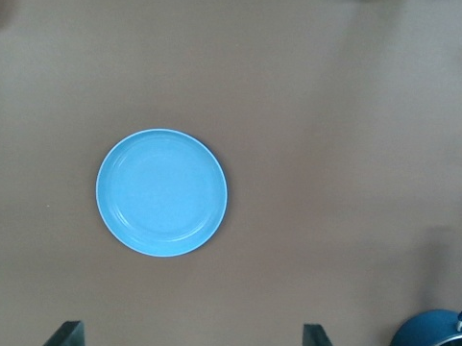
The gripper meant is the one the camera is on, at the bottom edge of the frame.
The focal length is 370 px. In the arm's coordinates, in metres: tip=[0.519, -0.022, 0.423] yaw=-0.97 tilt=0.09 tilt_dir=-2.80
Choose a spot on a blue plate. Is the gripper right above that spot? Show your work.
Blue plate: pixel (162, 186)
Going straight down, the gripper lands at: (218, 181)
Error right in the picture ≈ -0.087 m
Error up in the picture ≈ -0.008 m
Picture right, in the arm's axes = (cos(yaw), sin(yaw)) = (cos(-0.97), sin(-0.97)) = (0.565, -0.825)
Picture up, in the arm's axes = (-sin(yaw), cos(yaw)) = (0.825, 0.565)
Move = error right × picture right + error up × picture up = -0.087 × (0.565, -0.825) + (-0.008) × (0.825, 0.565) = (-0.056, 0.067) m
New position = tip + move = (0.519, -0.022) + (-0.056, 0.067) = (0.463, 0.045) m
Distance to move = √((-0.056)² + 0.067²) = 0.087 m
Lined up (within 0.02 m)? 0.087 ≥ 0.02, so no
